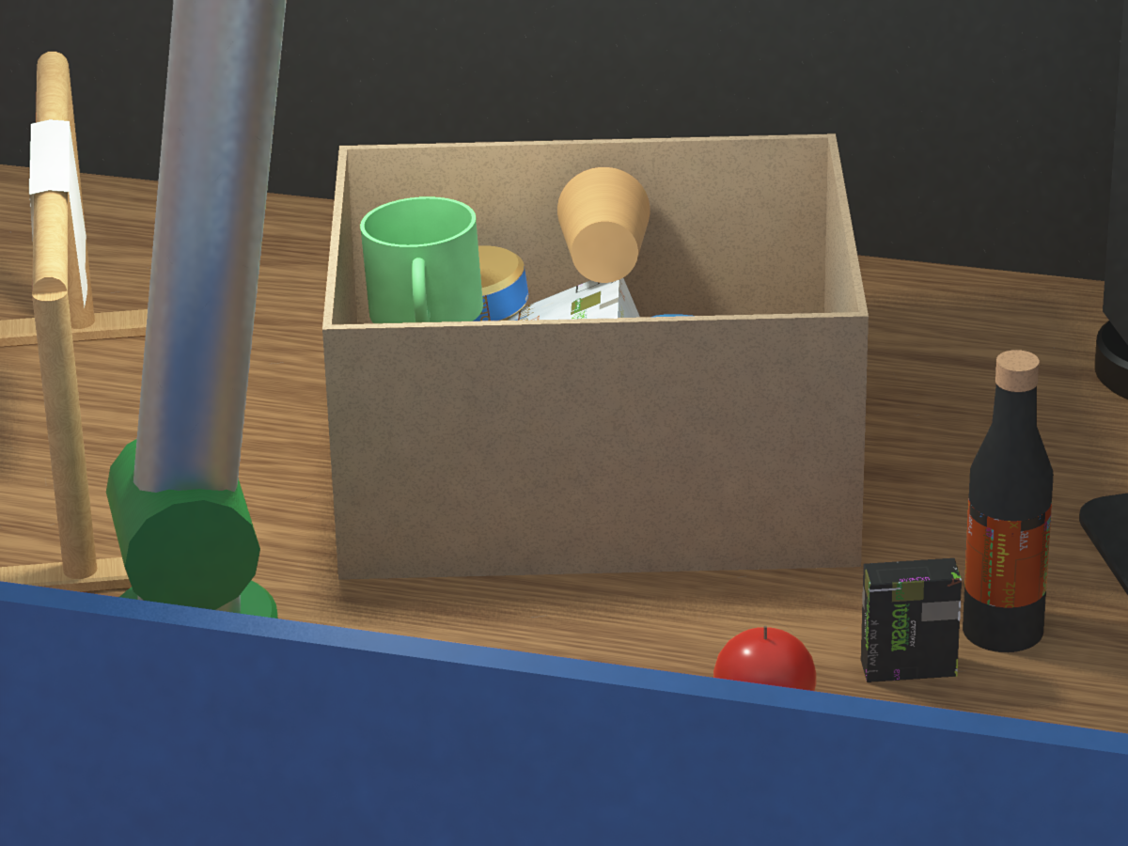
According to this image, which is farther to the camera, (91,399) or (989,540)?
(91,399)

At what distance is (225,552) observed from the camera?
2477 mm

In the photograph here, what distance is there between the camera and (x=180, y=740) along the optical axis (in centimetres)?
216.0

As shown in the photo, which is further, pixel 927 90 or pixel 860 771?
pixel 927 90

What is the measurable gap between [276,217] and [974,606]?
89.7cm

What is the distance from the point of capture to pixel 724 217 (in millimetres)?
2831

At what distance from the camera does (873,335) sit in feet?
9.720

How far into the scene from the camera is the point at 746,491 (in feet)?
8.597

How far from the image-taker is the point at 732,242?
9.327 feet

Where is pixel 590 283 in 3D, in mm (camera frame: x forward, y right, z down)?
(2765, 21, -111)

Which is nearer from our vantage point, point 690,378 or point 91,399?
point 690,378

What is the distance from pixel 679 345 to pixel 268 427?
44.7 centimetres

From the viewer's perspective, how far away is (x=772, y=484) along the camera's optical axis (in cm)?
261.8

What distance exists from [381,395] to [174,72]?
1.148 feet

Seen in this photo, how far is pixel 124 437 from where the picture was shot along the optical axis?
111.92 inches

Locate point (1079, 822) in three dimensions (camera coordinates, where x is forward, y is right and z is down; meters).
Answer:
(2.014, 0.299, 0.232)

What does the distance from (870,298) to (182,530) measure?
796 mm
